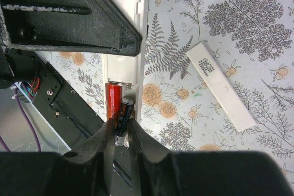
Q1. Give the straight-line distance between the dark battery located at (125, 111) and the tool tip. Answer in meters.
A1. 0.016 m

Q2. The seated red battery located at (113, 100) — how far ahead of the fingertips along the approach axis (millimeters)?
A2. 7 mm

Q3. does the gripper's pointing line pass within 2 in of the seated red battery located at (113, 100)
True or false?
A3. true

